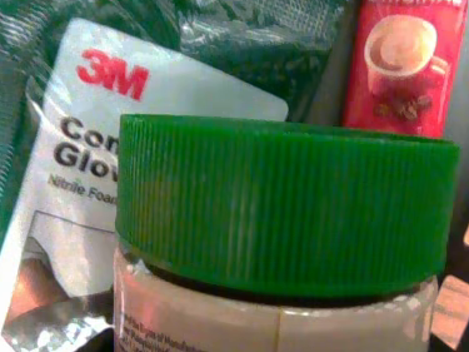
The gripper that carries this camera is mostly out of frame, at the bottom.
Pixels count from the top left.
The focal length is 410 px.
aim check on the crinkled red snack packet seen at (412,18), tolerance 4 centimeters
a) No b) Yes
a
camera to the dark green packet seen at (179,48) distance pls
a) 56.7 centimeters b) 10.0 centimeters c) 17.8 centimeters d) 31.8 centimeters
b
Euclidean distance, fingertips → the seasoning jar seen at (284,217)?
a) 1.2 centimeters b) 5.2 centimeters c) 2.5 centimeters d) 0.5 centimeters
b
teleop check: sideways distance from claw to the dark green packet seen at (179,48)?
1.8 centimeters to the left
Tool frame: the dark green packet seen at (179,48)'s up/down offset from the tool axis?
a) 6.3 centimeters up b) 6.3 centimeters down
a
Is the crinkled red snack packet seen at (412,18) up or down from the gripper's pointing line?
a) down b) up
b
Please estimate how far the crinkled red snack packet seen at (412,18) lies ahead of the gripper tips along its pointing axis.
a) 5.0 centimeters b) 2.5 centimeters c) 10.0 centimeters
a
